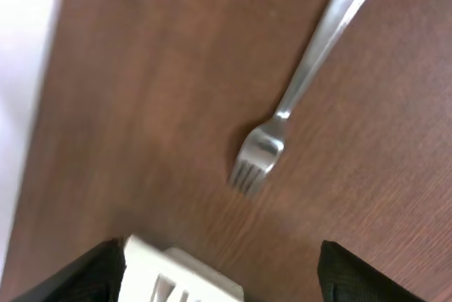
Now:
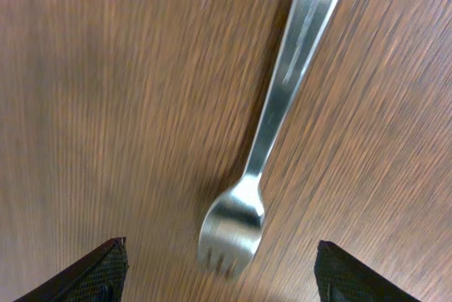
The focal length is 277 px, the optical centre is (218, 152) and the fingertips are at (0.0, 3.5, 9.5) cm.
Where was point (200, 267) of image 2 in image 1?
[229, 185]
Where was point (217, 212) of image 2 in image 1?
[250, 141]
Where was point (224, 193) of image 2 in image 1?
[259, 128]
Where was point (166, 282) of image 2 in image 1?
[202, 196]
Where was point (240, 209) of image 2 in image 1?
[266, 143]
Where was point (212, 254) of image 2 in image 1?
[241, 173]
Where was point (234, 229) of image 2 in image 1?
[259, 156]
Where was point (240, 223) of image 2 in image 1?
[264, 152]
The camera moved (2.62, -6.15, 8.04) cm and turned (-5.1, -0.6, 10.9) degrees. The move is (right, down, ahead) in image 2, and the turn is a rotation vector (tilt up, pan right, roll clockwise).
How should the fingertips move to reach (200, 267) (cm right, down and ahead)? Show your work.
Match in image 1: (229, 185)
Lens distortion: small
Without the rotation = (229, 185) rotated by (5.1, 0.6, -10.9) degrees = (235, 157)
Shift in y = 157 - 267 = -110 px
Pixels from centre = 157 - 152 = 5 px
Depth = (focal length × move down - pixels from centre × move ahead) / shift = (277 × (-6.15) - 5 × 8.04) / (-110) = (-1703.55 - 40.2) / (-110) = -1743.75 / (-110) = 15.9 cm
Right of the camera = (x - centre x) × depth / focal length = (200 - 218) × 15.9 / 277 = -1.0 cm
Down from the camera = (y - centre y) × depth / focal length = (267 - 152) × 15.9 / 277 = 6.6 cm
Offset = (right, down, depth) - fingertips = (-1.0, 6.6, 15.9) - (0.0, 3.5, 9.5) = (-1.0, 3.1, 6.4) cm
Would the fingertips close on that exact spot? no
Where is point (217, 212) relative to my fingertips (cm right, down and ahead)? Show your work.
Match in image 1: (250, 141)
Lens distortion: small
Without the rotation = (250, 141) rotated by (5.1, 0.6, -10.9) degrees = (248, 110)
Shift in y = 110 - 212 = -102 px
Pixels from centre = 110 - 152 = -42 px
Depth = (focal length × move down - pixels from centre × move ahead) / shift = (277 × (-6.15) - (-42) × 8.04) / (-102) = (-1703.55 - (-337.68)) / (-102) = -1365.87 / (-102) = 13.4 cm
Right of the camera = (x - centre x) × depth / focal length = (217 - 218) × 13.4 / 277 = 0.0 cm
Down from the camera = (y - centre y) × depth / focal length = (212 - 152) × 13.4 / 277 = 2.9 cm
Offset = (right, down, depth) - fingertips = (0.0, 2.9, 13.4) - (0.0, 3.5, 9.5) = (0.0, -0.6, 3.9) cm
Would the fingertips close on that exact spot? no
